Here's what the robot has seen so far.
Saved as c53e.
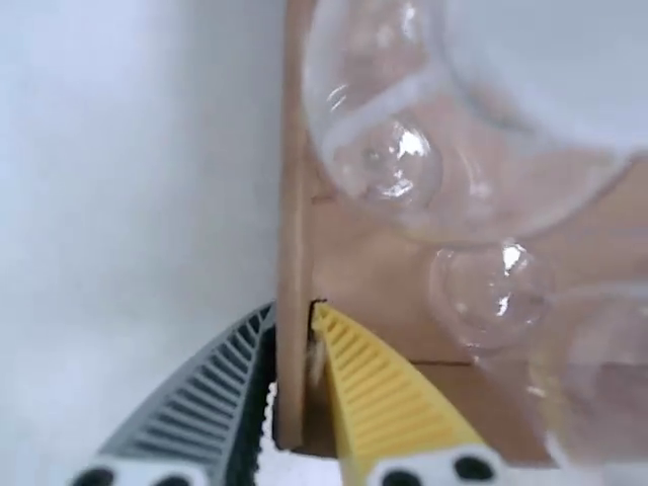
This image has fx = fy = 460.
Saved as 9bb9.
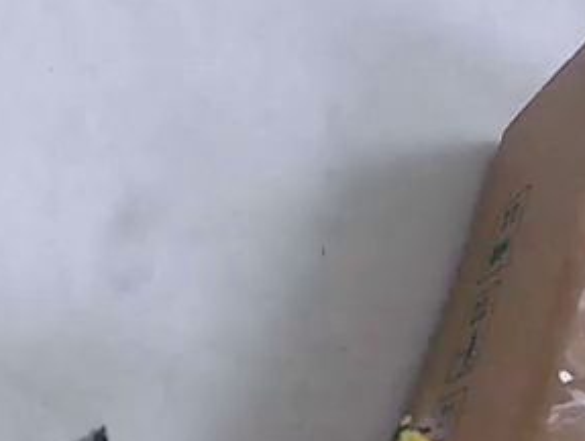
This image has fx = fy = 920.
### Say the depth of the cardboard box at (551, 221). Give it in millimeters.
Close to 169 millimeters.

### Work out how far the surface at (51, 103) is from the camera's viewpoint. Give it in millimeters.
Somewhere near 202 millimeters.

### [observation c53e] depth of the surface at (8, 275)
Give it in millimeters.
138 millimeters, roughly.

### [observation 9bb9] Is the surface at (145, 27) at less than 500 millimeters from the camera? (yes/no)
Yes

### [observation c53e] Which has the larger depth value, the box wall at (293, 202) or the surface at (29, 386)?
The surface at (29, 386) is further away.

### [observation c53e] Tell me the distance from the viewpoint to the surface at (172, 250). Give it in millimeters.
Looks like 138 millimeters.

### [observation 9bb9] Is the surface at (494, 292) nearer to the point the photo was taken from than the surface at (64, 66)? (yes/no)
Yes

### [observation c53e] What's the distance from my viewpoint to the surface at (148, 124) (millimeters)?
Roughly 135 millimeters.

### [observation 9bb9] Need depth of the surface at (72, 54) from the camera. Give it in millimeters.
Maybe 209 millimeters.

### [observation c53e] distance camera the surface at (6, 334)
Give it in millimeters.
139 millimeters, roughly.

